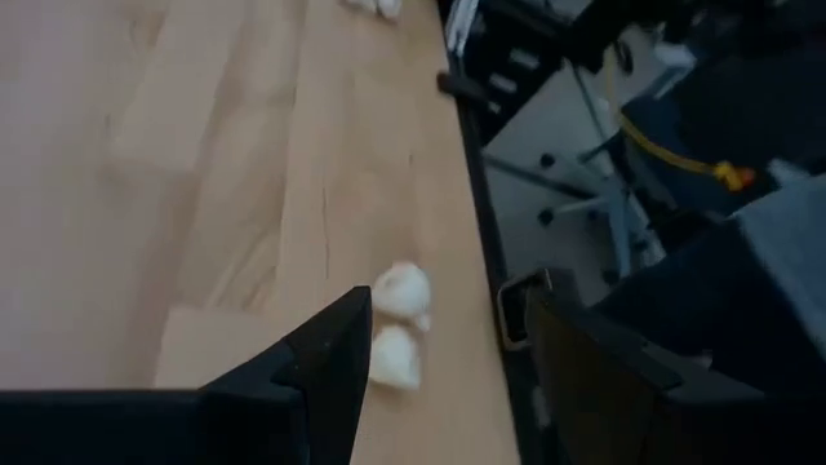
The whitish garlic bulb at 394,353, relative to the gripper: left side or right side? left
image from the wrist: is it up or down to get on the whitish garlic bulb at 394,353 down
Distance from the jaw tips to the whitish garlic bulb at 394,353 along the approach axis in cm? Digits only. 8.6
